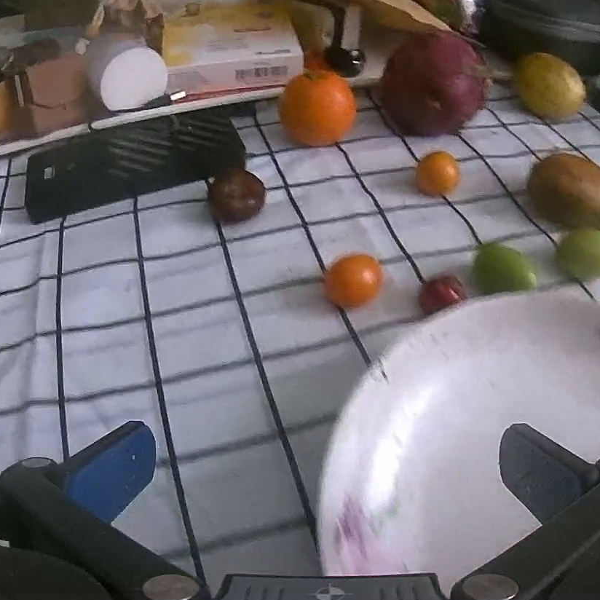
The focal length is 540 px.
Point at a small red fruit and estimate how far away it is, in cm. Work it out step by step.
Pixel: (443, 293)
Edges: (418, 301), (462, 283)
Size in the image = sqrt((462 - 418)^2 + (301 - 283)^2) = 48 px
Actual size ≈ 2.4 cm
Depth = focal length * actual size / size in the image = 540 * 2.4 / 48 = 27.0 cm
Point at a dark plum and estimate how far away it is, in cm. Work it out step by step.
Pixel: (237, 194)
Edges: (209, 208), (263, 183)
Size in the image = sqrt((263 - 209)^2 + (208 - 183)^2) = 60 px
Actual size ≈ 3.3 cm
Depth = focal length * actual size / size in the image = 540 * 3.3 / 60 = 29.7 cm
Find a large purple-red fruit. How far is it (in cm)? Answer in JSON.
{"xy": [433, 85], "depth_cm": 33.2}
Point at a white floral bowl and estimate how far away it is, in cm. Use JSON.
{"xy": [486, 395], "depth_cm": 22.7}
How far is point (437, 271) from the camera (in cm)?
28.6
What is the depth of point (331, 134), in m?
0.343
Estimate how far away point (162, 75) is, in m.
0.356
